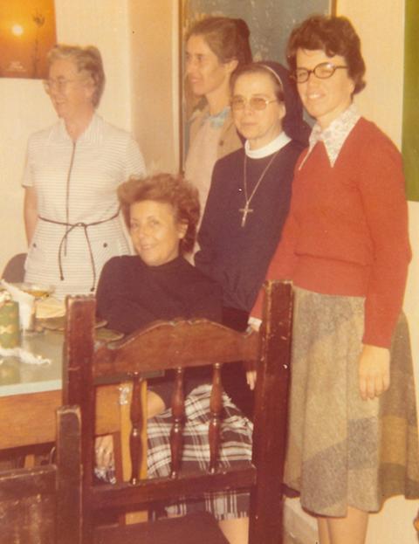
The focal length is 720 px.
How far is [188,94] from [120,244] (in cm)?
67

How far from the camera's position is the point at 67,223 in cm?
274

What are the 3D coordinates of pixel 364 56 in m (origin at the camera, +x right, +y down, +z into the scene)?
(0.39, -0.55, 1.82)

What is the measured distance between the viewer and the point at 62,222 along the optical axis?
9.00 feet

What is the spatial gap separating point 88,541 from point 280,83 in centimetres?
126

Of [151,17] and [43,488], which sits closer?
[43,488]

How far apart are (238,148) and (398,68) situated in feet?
1.99

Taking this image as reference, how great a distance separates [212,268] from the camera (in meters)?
2.07

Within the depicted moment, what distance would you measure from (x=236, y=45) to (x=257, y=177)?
564mm

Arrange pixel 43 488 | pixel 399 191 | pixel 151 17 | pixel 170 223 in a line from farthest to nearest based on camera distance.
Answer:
pixel 151 17 → pixel 170 223 → pixel 399 191 → pixel 43 488

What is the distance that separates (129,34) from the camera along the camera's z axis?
360 cm

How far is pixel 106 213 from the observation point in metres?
2.79

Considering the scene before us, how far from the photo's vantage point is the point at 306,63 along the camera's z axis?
1584 millimetres

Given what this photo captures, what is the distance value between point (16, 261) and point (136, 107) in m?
1.32

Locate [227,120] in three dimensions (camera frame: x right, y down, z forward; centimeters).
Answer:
(6, -48, 228)

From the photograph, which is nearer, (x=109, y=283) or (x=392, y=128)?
(x=392, y=128)

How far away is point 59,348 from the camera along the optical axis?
168 centimetres

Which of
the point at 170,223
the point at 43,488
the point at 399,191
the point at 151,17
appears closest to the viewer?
the point at 43,488

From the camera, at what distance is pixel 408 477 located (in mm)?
1604

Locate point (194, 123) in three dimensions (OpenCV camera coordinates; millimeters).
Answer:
(-58, -562, 2715)

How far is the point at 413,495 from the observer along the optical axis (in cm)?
160

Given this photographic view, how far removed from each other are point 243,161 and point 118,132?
36.8 inches
